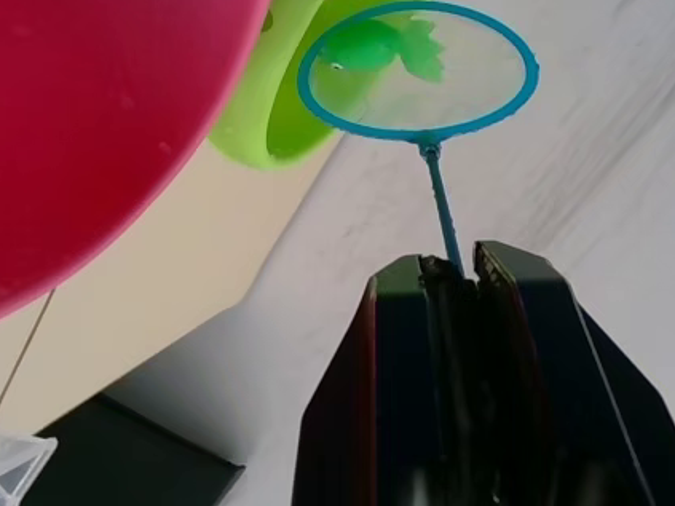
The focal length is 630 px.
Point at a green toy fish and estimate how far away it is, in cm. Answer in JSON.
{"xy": [366, 45], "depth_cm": 18.4}
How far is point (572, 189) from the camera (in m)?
0.634
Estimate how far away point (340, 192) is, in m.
0.693
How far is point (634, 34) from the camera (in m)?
0.585
